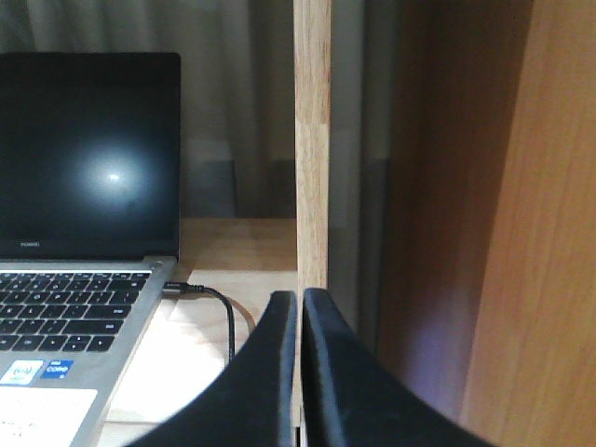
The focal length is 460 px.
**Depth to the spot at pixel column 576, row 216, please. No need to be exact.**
approx. 12 inches

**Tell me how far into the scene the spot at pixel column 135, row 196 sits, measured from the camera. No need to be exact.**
approx. 19 inches

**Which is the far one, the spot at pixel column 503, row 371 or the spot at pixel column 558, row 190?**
the spot at pixel column 503, row 371

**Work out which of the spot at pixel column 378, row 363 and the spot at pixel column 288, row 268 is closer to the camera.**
the spot at pixel column 378, row 363

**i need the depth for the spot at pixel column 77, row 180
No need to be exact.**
approx. 19 inches

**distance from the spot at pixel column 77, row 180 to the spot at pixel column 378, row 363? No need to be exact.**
approx. 19 inches

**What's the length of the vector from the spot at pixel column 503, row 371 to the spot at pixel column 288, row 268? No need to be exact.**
approx. 8 inches

